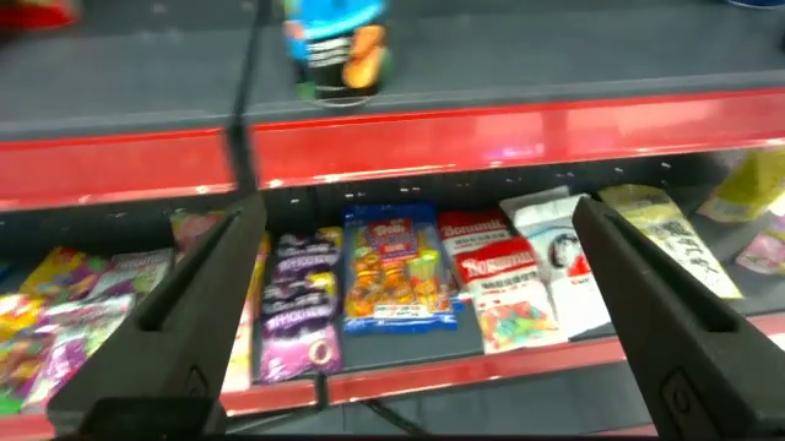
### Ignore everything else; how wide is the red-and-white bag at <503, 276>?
Approx. 11.2 centimeters

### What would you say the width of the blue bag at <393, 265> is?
Approx. 15.9 centimeters

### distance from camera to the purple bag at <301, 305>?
Approx. 58.8 centimeters

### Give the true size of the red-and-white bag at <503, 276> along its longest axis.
Approx. 15.9 centimeters

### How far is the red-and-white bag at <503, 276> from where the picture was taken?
Approx. 60.4 centimeters

